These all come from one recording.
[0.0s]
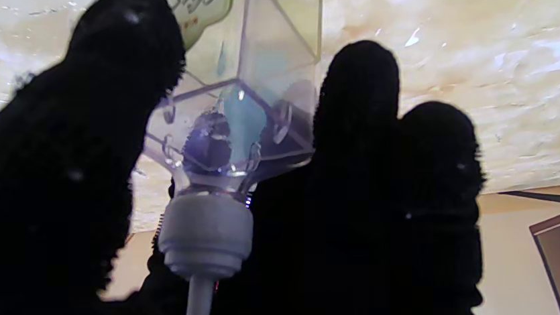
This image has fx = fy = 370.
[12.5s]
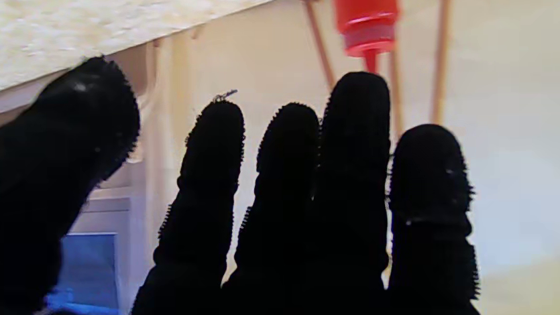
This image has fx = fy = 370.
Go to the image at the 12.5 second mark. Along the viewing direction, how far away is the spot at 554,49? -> approximately 41.2 cm
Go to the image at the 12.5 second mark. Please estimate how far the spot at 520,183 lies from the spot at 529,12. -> approximately 18.0 cm
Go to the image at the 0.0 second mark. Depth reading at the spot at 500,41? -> approximately 21.6 cm
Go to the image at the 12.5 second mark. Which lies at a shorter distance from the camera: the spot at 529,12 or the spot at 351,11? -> the spot at 351,11
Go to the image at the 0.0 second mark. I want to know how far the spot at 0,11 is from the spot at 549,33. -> approximately 28.3 cm
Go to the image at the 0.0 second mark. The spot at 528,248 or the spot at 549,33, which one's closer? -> the spot at 549,33
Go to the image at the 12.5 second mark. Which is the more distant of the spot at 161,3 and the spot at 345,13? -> the spot at 161,3
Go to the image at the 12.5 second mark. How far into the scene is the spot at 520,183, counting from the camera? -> approximately 42.2 cm
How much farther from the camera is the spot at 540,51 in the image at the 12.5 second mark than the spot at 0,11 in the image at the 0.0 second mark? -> 25.2 cm
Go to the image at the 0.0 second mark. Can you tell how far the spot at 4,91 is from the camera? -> approximately 22.2 cm
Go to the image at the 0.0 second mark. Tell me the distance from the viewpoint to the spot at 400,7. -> approximately 18.9 cm
